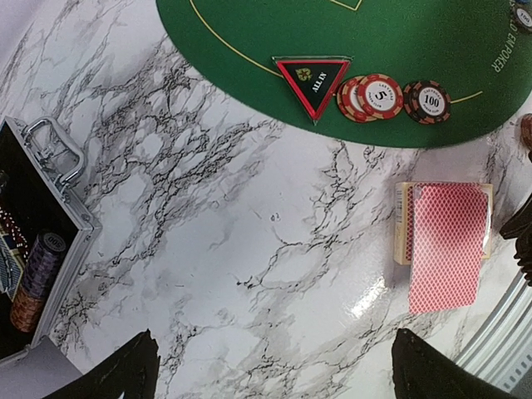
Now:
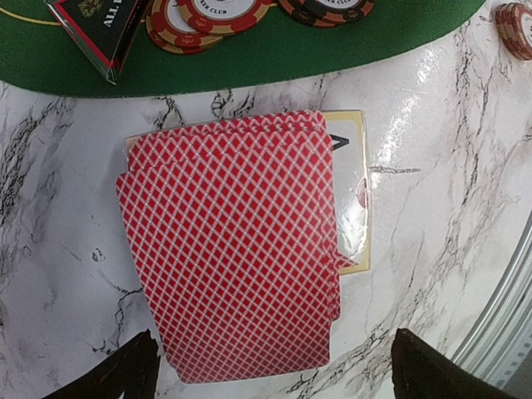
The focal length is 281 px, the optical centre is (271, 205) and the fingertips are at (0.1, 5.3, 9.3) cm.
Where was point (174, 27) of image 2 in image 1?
[353, 105]
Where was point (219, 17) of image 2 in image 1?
[377, 108]
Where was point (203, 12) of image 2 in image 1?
[370, 103]
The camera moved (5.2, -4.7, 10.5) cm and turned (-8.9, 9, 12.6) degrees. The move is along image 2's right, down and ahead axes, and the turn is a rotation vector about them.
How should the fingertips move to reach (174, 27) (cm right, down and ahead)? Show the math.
In image 1: (353, 105)
Lens distortion: too large to triangulate
Depth: about 9.6 cm
Right of the camera: about -4.0 cm
Down from the camera: about -7.4 cm
From the fingertips = (right, down, depth) - fingertips = (-4.0, -7.4, 9.6) - (0.1, 5.3, 9.3) = (-4.1, -12.7, 0.3) cm
Is that point where the fingertips would close? no
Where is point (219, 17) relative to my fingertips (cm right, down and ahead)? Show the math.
In image 1: (377, 108)
Lens distortion: too large to triangulate
Depth: about 9.4 cm
Right of the camera: about -2.1 cm
Down from the camera: about -7.5 cm
From the fingertips = (right, down, depth) - fingertips = (-2.1, -7.5, 9.4) - (0.1, 5.3, 9.3) = (-2.2, -12.8, 0.1) cm
Is that point where the fingertips would close? no
